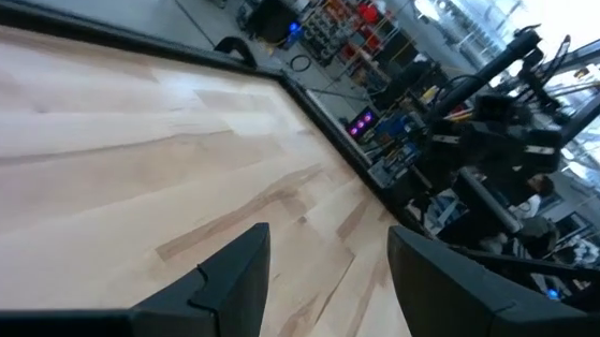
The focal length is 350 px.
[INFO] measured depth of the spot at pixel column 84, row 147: 25.2 centimeters
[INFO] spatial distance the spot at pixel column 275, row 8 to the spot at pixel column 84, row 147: 341.2 centimeters
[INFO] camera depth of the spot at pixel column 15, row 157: 20.9 centimeters
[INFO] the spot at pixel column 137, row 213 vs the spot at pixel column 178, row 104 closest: The spot at pixel column 137, row 213
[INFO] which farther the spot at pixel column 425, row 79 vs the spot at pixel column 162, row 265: The spot at pixel column 425, row 79
